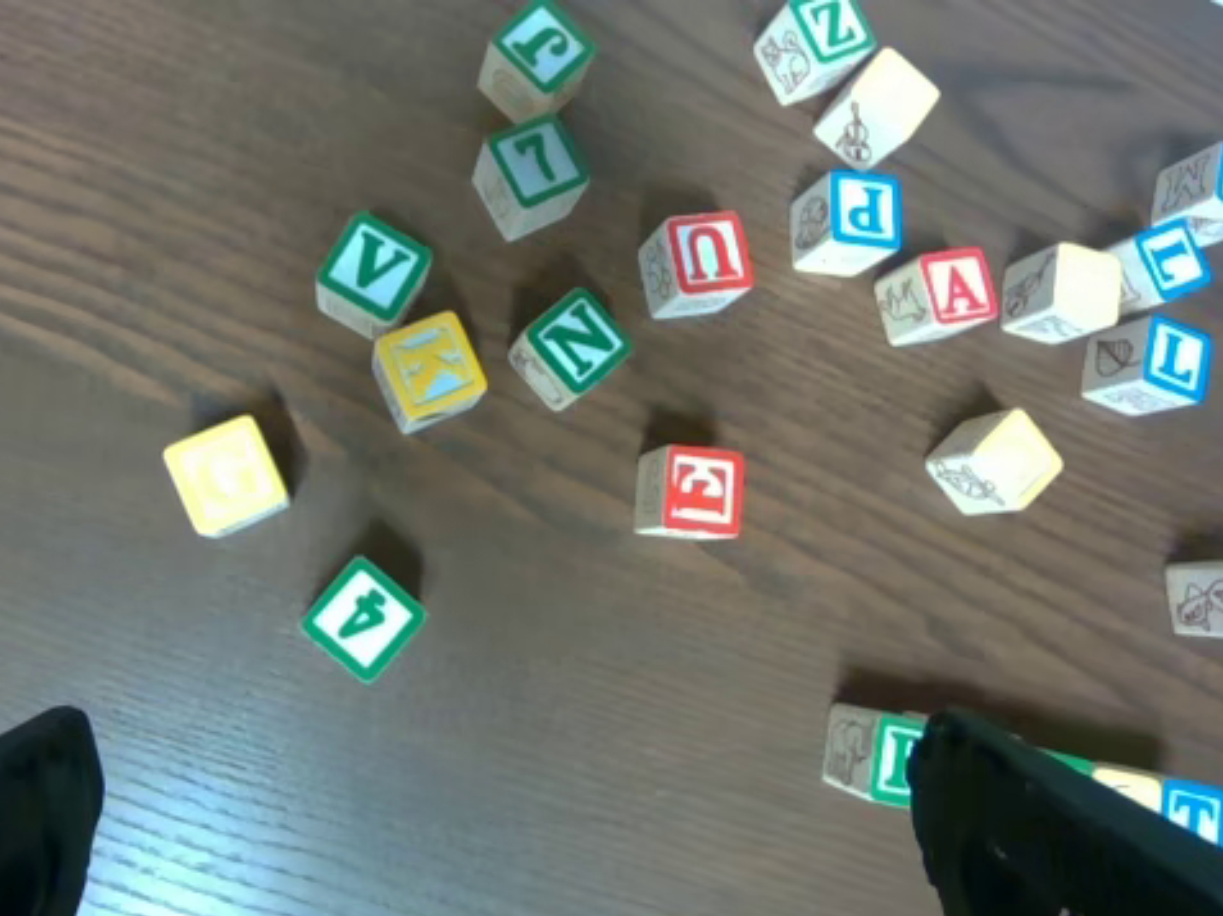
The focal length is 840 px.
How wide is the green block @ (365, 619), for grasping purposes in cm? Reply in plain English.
In reality, the green block @ (365, 619) is 2.9 cm wide.
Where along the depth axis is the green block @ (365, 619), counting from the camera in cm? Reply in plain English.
The green block @ (365, 619) appears at a camera distance of 26.7 cm.
